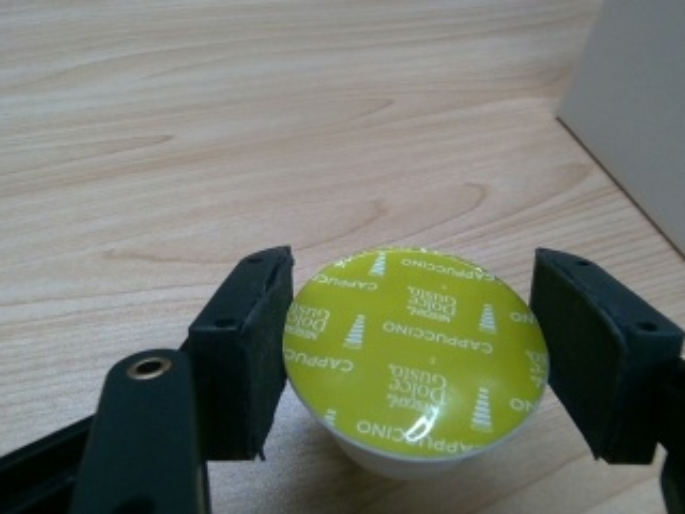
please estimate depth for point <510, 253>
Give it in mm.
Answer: 164mm.
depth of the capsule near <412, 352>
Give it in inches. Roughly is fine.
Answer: 3in.
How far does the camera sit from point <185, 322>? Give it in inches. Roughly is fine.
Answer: 6in.
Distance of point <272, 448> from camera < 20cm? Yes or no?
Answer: Yes.
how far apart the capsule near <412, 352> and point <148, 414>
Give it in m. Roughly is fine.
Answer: 0.04m.
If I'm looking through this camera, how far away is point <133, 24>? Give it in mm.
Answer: 251mm.
